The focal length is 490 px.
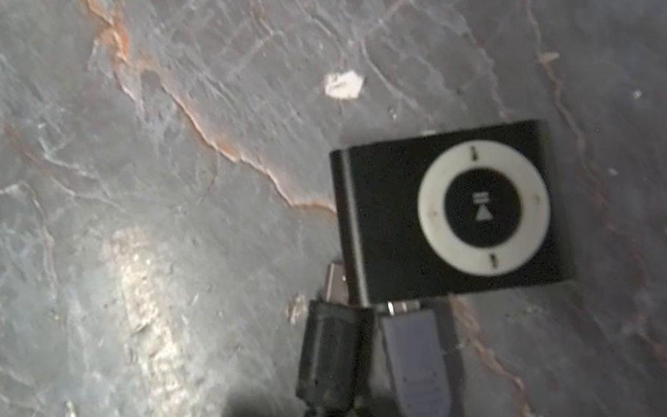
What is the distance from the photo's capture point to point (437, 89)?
10.8 centimetres

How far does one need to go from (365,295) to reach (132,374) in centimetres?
5.3

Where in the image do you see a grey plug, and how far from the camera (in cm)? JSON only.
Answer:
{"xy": [419, 366], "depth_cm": 9.8}

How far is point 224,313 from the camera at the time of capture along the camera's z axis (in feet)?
0.343

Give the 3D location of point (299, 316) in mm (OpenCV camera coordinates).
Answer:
(-8, 21, 104)

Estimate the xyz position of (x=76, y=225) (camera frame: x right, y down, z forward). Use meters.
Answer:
(-0.059, 0.003, 0.106)

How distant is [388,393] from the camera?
0.102m

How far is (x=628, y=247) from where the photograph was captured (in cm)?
10.6

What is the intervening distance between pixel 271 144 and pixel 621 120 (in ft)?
0.238

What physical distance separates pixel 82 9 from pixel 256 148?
54mm

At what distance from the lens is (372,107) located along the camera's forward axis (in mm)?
108

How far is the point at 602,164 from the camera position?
0.351ft

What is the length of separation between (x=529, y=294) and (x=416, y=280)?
2.7cm

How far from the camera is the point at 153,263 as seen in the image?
10.5 cm

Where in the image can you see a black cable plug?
(327, 353)

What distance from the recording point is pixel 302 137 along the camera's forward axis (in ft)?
0.353
